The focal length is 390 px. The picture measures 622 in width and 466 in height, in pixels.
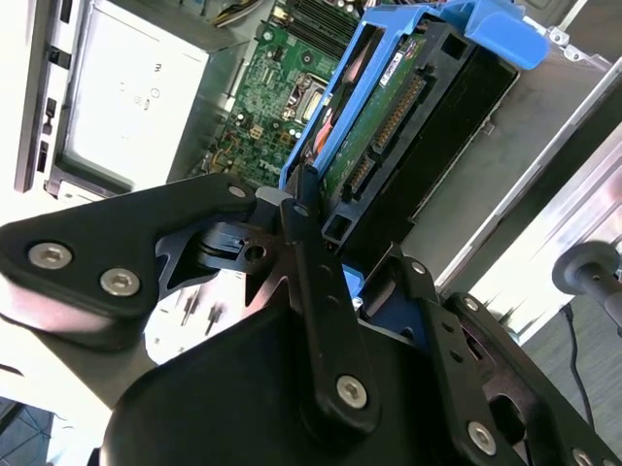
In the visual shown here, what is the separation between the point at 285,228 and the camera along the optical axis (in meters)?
0.11

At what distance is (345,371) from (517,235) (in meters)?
0.27

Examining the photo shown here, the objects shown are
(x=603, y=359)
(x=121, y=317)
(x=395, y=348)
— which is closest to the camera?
(x=121, y=317)

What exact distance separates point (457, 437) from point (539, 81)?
1.215ft

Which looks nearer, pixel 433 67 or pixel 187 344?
pixel 433 67

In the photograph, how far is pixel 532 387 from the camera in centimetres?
9.4

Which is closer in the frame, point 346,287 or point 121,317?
point 121,317

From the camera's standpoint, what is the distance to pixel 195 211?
9.5 centimetres

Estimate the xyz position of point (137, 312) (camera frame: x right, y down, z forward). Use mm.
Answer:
(-29, 14, 64)

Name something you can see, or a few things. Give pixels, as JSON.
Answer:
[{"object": "disk", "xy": [384, 116]}]

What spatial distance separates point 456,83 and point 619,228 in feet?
1.60

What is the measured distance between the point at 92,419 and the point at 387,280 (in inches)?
3.50

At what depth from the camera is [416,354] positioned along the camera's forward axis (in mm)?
89

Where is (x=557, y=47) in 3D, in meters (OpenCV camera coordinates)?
(0.162, -0.121, 0.249)

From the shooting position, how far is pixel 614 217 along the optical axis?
0.47 meters

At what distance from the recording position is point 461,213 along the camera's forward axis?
354mm

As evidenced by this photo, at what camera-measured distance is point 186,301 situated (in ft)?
1.79

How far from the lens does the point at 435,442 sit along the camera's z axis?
69 mm
